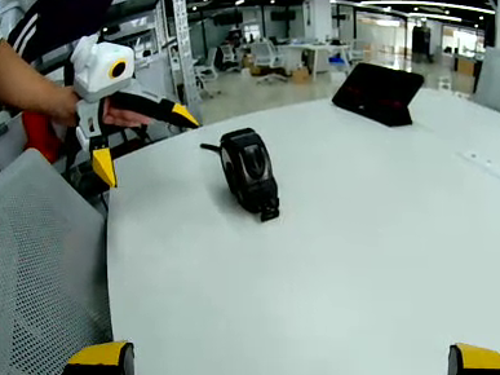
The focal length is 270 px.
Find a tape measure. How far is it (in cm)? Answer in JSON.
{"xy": [251, 173], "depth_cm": 29.8}
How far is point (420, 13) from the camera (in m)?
4.308
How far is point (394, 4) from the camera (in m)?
4.422
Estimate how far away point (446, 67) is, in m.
4.386
